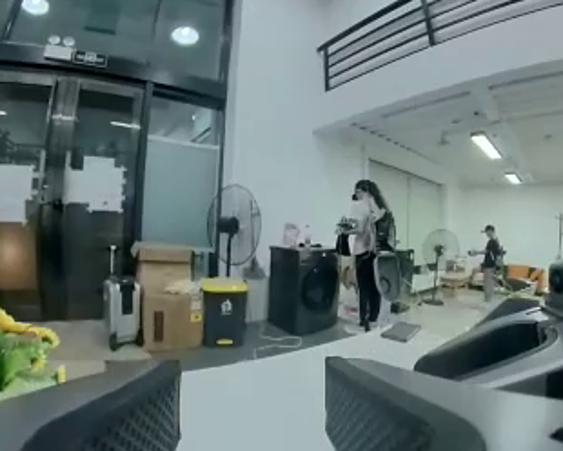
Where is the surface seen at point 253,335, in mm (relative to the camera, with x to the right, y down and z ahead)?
(-256, 1048, 2486)

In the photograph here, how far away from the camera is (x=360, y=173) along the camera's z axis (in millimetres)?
4189

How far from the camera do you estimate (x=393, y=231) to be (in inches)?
102.42

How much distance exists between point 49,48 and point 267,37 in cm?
254.6

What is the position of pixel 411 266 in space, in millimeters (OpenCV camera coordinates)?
(2179, 677, 4398)

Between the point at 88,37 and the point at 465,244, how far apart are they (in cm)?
750.7

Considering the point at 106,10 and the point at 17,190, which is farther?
the point at 106,10

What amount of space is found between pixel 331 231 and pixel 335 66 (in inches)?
90.58

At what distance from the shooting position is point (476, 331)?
180 millimetres

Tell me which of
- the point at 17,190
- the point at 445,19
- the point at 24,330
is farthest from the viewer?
the point at 445,19

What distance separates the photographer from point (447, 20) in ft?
7.33

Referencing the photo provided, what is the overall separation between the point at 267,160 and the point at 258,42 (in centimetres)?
155.6

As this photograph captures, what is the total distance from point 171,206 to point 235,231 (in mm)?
819

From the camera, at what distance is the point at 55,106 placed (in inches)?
79.97

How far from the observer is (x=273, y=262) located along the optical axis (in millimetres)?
2862

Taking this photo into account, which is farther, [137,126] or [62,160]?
[137,126]

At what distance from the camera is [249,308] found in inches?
112.37

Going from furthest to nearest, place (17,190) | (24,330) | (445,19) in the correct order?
(445,19), (17,190), (24,330)

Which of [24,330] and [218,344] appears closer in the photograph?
[24,330]

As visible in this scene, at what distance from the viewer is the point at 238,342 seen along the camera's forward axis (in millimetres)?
2225

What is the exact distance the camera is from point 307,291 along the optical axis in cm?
262.6

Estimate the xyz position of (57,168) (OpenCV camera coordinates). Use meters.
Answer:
(-2.124, -0.560, 2.093)

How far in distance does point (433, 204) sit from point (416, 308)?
2515 mm
